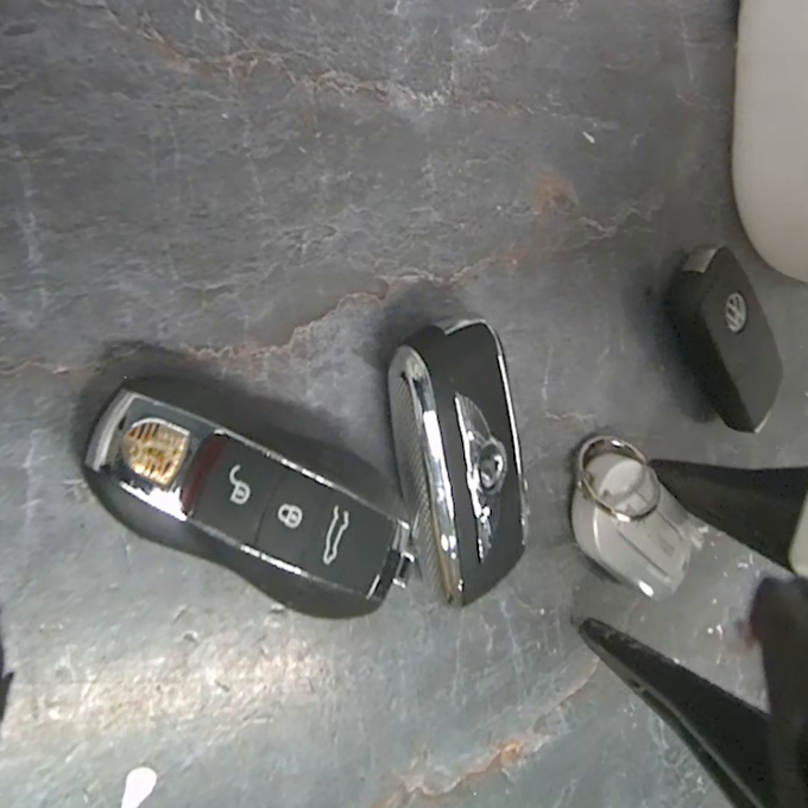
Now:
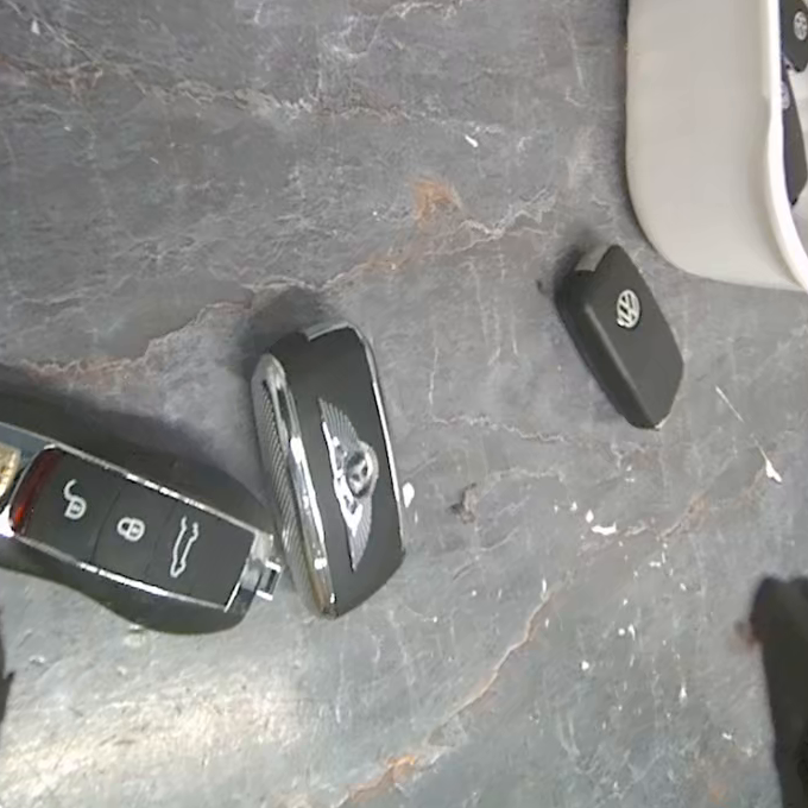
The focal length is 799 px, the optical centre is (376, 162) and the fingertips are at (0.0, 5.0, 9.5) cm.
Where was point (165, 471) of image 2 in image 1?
[317, 458]
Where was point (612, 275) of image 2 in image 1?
[722, 276]
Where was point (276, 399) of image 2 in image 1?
[414, 391]
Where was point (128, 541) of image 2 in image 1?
[287, 527]
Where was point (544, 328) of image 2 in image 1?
[648, 326]
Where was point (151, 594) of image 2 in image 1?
[303, 579]
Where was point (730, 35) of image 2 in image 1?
out of view
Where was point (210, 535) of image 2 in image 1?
[359, 523]
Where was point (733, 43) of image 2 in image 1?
out of view
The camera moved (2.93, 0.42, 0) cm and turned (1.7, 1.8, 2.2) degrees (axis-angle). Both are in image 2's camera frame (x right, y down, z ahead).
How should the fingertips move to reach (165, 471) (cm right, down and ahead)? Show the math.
Match in image 1: (317, 458)
Lens distortion: small
With the camera's turn undone = (317, 458) rotated by (-1.7, -1.8, -2.2) degrees = (303, 489)
Disparity in x = 303 - 165 = 138 px
Pixels from centre = 303 - 376 = -73 px
Depth = (focal length × move right - pixels from centre × move ahead) / disparity = (799 × 2.93 - (-73) × 0) / 138 = (2341.07 - 0) / 138 = 2341.07 / 138 = 17.0 cm
Right of the camera ≈ -4.5 cm
Down from the camera ≈ 6.1 cm
Offset = (right, down, depth) - fingertips = (-4.5, 6.1, 17.0) - (0.0, 5.0, 9.5) = (-4.5, 1.1, 7.5) cm
Between the fingers? no
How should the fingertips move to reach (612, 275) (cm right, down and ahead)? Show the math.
Match in image 1: (722, 276)
Lens distortion: small
With the camera's turn undone = (722, 276) rotated by (-1.7, -1.8, -2.2) degrees = (699, 286)
Disparity in x = 699 - 612 = 87 px
Pixels from centre = 699 - 376 = 323 px
Depth = (focal length × move right - pixels from centre × move ahead) / disparity = (799 × 2.93 - 323 × 0) / 87 = (2341.07 - 0) / 87 = 2341.07 / 87 = 26.9 cm
Right of the camera ≈ 7.9 cm
Down from the camera ≈ 3.5 cm
Offset = (right, down, depth) - fingertips = (7.9, 3.5, 26.9) - (0.0, 5.0, 9.5) = (7.9, -1.5, 17.4) cm
Between the fingers? no
